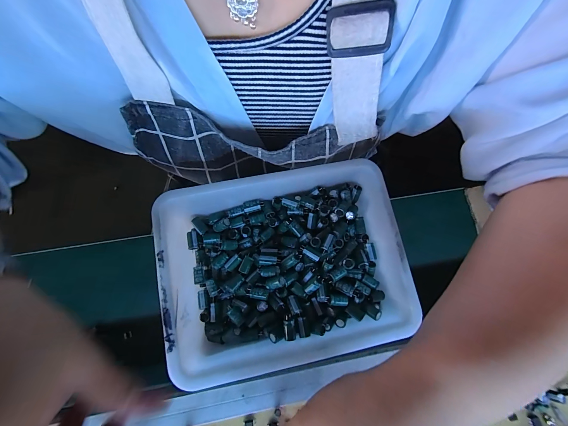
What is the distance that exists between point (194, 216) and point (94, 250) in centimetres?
13.6

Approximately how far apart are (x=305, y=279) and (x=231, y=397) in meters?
0.110

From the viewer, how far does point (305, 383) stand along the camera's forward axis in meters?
0.205

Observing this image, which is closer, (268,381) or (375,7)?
(375,7)

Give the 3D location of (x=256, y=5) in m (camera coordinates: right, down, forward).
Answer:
(-0.016, -0.122, 0.149)

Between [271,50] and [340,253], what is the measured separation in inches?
7.02

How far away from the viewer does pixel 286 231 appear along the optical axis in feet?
0.842

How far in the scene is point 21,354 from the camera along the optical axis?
12.0cm

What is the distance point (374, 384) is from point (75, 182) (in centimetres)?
92.0

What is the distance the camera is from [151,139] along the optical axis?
22.5 centimetres

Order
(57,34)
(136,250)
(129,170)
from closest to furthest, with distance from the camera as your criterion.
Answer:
(57,34), (136,250), (129,170)

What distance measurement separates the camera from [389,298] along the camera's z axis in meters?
0.235

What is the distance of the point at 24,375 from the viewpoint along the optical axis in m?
0.118

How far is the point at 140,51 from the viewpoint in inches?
6.20

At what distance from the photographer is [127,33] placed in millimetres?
147

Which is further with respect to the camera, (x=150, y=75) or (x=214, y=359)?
(x=214, y=359)

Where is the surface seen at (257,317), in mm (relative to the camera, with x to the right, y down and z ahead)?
(-24, 95, 231)

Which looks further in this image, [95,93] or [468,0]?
[95,93]

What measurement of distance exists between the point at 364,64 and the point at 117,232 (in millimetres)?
881

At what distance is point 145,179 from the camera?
852mm

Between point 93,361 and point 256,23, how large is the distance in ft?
0.720

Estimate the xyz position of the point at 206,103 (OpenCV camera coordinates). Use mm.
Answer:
(-60, -84, 195)

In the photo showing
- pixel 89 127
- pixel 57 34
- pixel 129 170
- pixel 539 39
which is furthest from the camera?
pixel 129 170
